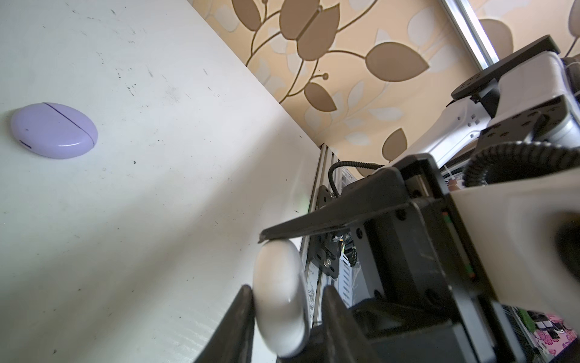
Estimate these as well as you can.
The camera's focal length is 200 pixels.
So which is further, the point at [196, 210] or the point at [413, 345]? point at [196, 210]
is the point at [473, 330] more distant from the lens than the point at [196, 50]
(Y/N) N.
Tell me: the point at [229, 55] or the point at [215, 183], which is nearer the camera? point at [215, 183]
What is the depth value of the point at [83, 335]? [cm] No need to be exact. 14
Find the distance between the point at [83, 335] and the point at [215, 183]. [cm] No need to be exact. 18
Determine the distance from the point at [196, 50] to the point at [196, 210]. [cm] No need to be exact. 33
